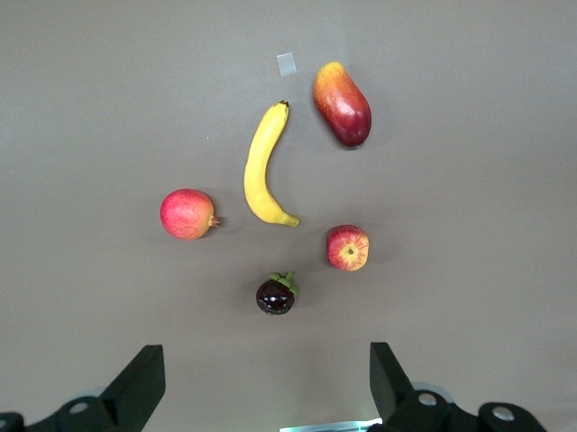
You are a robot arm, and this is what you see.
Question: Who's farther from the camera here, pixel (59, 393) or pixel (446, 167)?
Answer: Pixel (59, 393).

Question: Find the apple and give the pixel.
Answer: (347, 247)

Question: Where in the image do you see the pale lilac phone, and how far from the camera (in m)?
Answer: I can't see the pale lilac phone here.

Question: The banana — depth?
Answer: Around 0.515 meters.

